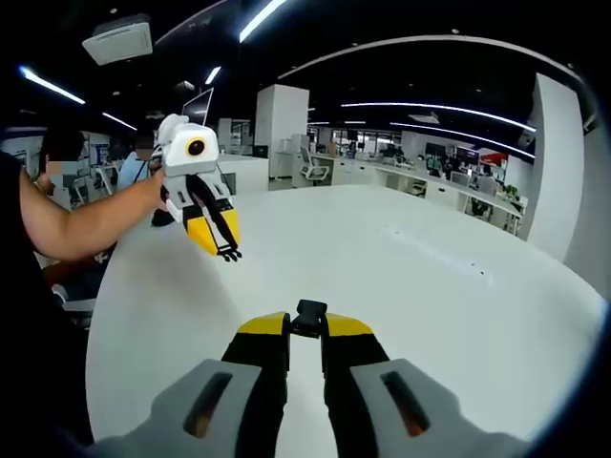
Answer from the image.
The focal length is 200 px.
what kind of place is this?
an open-plan office
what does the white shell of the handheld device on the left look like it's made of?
It looks like hard plastic.
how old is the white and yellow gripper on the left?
Can't tell its age from a photo.
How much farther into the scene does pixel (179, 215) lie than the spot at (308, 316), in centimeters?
7.7 centimetres
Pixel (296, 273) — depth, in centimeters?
28.8 centimetres
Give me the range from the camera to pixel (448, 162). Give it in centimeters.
372.2 centimetres
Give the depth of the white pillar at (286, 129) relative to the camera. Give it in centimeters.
448.8 centimetres
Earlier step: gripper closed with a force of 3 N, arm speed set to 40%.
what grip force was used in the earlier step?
3 N
